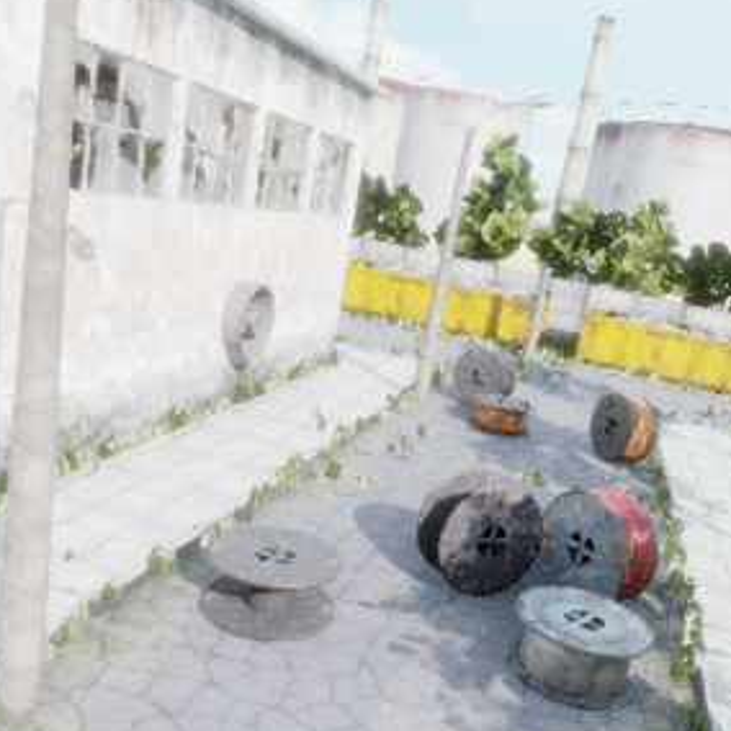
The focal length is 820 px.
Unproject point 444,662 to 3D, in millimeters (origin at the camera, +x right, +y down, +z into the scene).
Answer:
(1185, 4421, 11793)

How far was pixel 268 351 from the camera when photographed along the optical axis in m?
26.3

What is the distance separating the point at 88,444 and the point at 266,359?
904 cm

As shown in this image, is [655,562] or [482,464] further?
[482,464]

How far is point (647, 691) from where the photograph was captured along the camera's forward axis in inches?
466

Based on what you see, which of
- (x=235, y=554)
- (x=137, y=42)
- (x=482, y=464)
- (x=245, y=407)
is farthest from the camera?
(x=245, y=407)

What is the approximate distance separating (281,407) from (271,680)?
13.9 metres

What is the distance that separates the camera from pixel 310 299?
28928mm

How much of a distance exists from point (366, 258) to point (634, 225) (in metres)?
16.8

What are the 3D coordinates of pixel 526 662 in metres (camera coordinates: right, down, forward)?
(2.43, 4.47, 11.86)

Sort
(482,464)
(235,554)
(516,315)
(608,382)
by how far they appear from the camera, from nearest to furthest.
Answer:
(235,554) → (482,464) → (608,382) → (516,315)

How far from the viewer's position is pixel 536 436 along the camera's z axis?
85.7ft

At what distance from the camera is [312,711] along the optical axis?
33.4 feet

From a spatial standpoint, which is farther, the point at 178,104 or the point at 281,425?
the point at 281,425

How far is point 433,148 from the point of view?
81.0 meters

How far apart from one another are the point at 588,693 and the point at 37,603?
7442 millimetres

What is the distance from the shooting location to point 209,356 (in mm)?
22478

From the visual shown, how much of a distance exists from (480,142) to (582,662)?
242 feet

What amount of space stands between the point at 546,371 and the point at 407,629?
2493 centimetres

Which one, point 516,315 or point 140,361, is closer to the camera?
point 140,361

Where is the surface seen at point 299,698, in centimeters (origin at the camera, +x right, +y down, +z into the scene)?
(-83, 435, 1042)

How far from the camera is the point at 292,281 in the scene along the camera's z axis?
88.5 ft

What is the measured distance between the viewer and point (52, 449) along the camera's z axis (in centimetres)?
895
